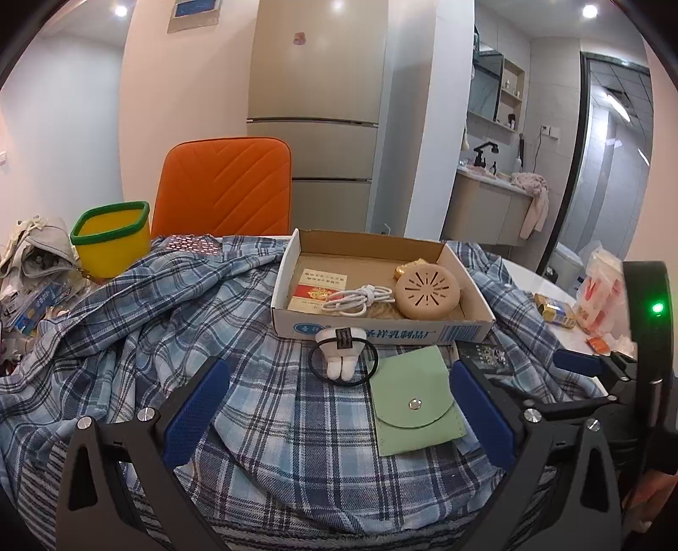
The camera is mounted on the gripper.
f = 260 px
1. Find the depth of the spot at pixel (547, 401).
About 19.0 centimeters.
2. Camera distance of the spot at pixel (220, 143)?
About 47.1 centimeters.
3. The spot at pixel (410, 199) — depth?
About 121.8 centimeters.
